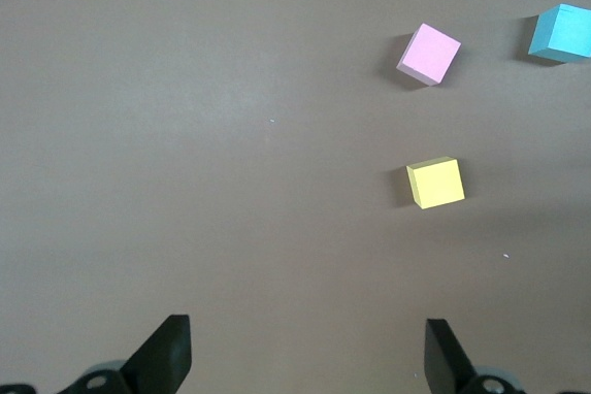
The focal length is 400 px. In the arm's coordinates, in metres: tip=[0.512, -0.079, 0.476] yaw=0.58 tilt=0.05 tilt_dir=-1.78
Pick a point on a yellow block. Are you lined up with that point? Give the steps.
Yellow block: pixel (435, 184)
Spot straight below the gripper: (337, 188)
Offset right in the picture: about 0.143 m
Offset up in the picture: about 0.012 m
Picture right, in the arm's axes = (cos(yaw), sin(yaw)) = (cos(0.58), sin(0.58)) = (0.836, 0.548)
Picture up, in the arm's axes = (-sin(yaw), cos(yaw)) = (-0.548, 0.836)
Move = offset right * picture right + offset up * picture up = 0.143 * (0.836, 0.548) + 0.012 * (-0.548, 0.836) = (0.113, 0.088) m
Goal = tip + move = (0.512, -0.079) + (0.113, 0.088) = (0.625, 0.009) m
Length of the move = sqrt(0.113^2 + 0.088^2) = 0.143 m
Lined up (within 0.02 m)? 0.143 >= 0.02, so no
